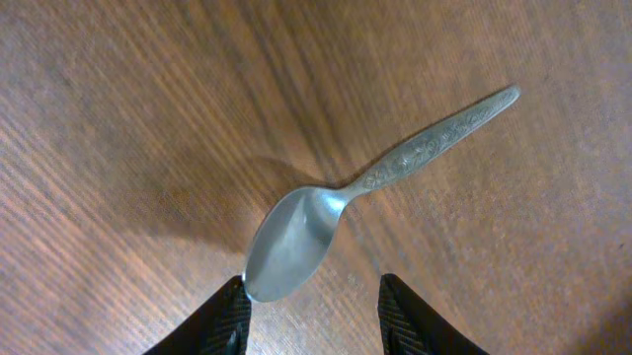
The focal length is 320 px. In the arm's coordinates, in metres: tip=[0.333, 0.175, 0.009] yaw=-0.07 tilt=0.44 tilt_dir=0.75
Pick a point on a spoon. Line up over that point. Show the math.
Spoon: pixel (297, 230)
Spot straight below the gripper: (298, 266)
Offset right in the image ≈ 0.000 m
Offset up in the image ≈ 0.013 m
Image right, in the arm's axes = (cos(yaw), sin(yaw)) = (cos(-0.07), sin(-0.07)) = (0.998, -0.070)
Image up, in the arm's axes = (-sin(yaw), cos(yaw)) = (0.070, 0.998)
Move = offset right * image right + offset up * image up = 0.000 * (0.998, -0.070) + 0.013 * (0.070, 0.998) = (0.001, 0.013) m
Goal = tip + move = (0.333, 0.175) + (0.001, 0.013) = (0.334, 0.188) m
Distance to move = sqrt(0.001^2 + 0.013^2) = 0.013 m
Lined up already (within 0.02 m)? 0.013 < 0.02, so yes
